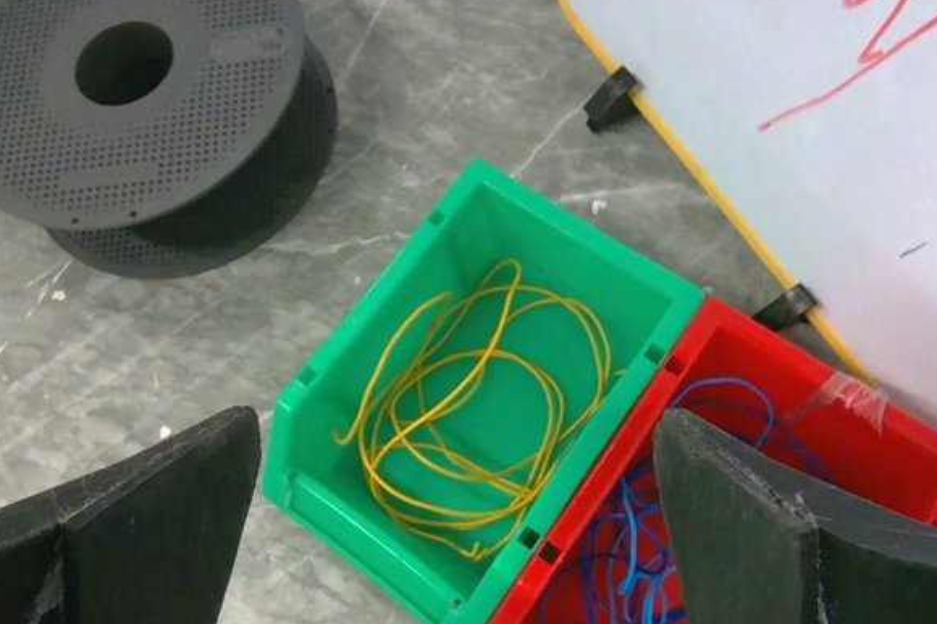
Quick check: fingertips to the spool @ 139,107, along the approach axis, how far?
24.3 cm
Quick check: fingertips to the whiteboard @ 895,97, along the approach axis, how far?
18.6 cm
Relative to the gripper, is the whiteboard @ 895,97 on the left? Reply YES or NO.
NO
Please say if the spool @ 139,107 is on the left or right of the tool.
Left
